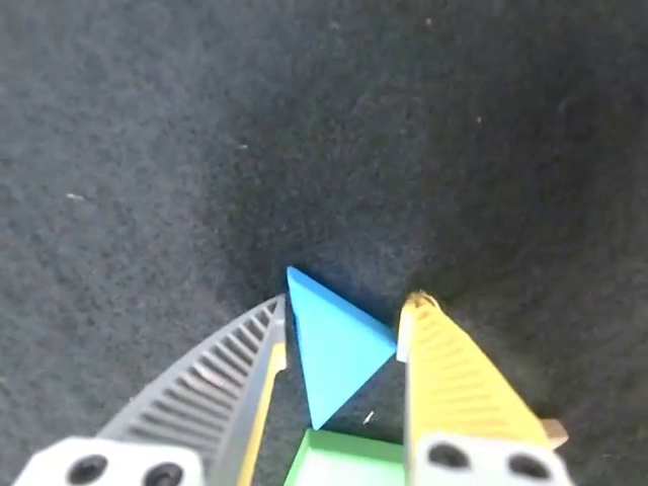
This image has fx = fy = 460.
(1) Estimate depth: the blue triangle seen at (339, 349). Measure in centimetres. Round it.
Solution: Roughly 11 centimeters
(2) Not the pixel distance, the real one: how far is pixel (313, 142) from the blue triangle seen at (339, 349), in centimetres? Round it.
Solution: Roughly 5 centimeters
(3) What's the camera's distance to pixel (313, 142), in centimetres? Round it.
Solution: Roughly 9 centimeters
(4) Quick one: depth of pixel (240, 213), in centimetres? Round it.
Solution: Roughly 10 centimeters
